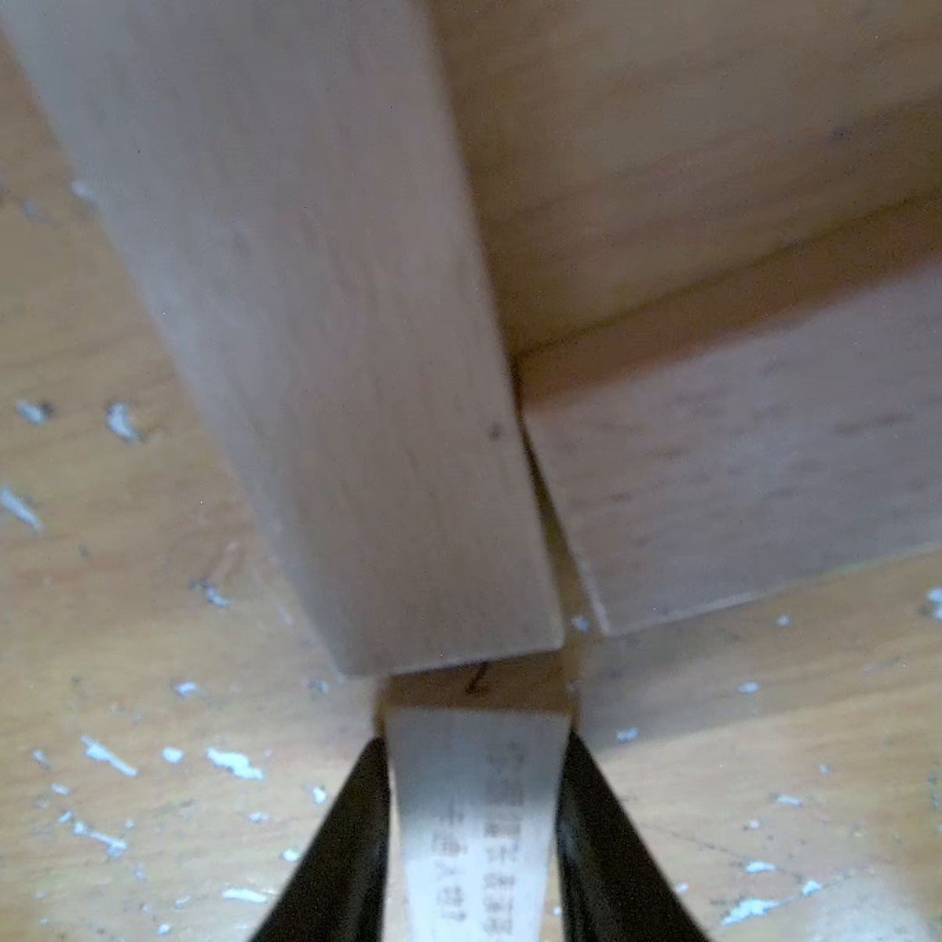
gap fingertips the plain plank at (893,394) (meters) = 0.083
